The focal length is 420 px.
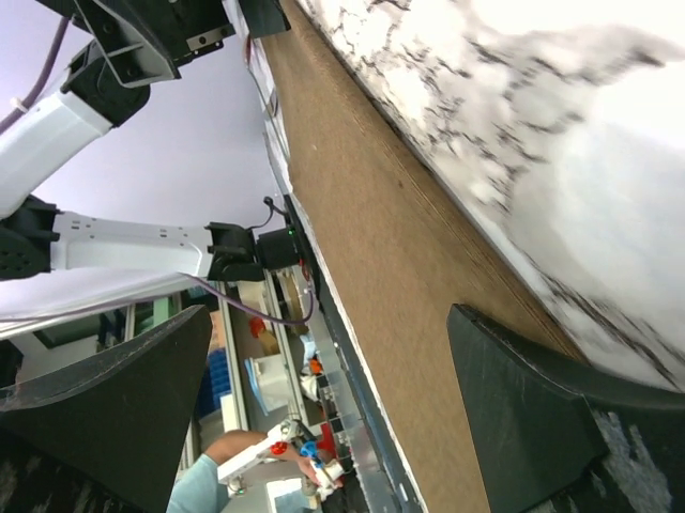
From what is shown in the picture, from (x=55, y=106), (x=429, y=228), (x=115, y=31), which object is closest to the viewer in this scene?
(x=429, y=228)

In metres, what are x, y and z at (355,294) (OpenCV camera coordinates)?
(0.008, 0.027, 0.324)

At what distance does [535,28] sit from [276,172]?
75.6cm

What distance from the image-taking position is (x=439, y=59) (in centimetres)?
11.8

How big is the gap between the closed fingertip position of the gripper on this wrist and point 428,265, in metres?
0.05

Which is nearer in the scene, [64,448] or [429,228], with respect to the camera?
[64,448]

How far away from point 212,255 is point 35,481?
55.7 cm

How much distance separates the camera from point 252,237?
2.165 feet

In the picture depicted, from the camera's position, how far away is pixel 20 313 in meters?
0.86

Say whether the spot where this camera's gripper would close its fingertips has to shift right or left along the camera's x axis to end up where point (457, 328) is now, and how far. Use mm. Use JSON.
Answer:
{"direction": "right", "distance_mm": 44}

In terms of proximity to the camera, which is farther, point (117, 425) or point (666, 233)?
point (117, 425)

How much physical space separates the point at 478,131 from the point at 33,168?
1.618ft

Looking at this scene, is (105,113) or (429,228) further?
(105,113)

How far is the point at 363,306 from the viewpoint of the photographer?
0.31 metres

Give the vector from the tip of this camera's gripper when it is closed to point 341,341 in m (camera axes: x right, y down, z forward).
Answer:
(0.002, 0.084, 0.377)

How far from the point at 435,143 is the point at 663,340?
8.5cm

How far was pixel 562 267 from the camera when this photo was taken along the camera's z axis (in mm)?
93

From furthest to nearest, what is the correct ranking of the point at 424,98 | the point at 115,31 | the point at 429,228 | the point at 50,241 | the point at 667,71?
the point at 50,241 → the point at 115,31 → the point at 429,228 → the point at 424,98 → the point at 667,71

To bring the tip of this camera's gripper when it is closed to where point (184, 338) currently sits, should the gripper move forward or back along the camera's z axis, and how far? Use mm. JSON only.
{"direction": "back", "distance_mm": 23}

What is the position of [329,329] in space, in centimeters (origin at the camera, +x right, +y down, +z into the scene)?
(-2.5, 10.7, 63.2)

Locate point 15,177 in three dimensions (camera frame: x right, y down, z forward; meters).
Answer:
(-0.348, -0.085, 0.437)

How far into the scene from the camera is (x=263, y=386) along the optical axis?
94.98 inches

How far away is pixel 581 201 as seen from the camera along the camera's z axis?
0.268ft

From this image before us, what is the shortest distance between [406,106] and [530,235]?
7.2cm

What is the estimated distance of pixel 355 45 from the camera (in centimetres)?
18.0

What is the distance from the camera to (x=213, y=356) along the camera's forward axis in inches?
104.82
